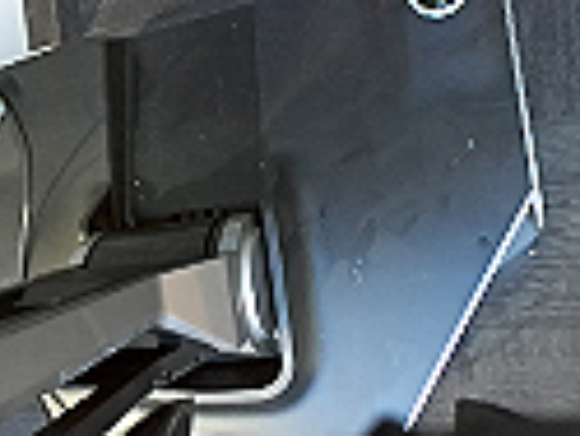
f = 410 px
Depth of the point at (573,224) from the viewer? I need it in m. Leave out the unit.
0.622
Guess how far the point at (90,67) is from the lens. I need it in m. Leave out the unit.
0.476
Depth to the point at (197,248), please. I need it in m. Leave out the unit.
0.341
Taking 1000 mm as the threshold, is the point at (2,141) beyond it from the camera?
No
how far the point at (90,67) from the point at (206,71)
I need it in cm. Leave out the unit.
14.3
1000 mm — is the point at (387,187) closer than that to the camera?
Yes
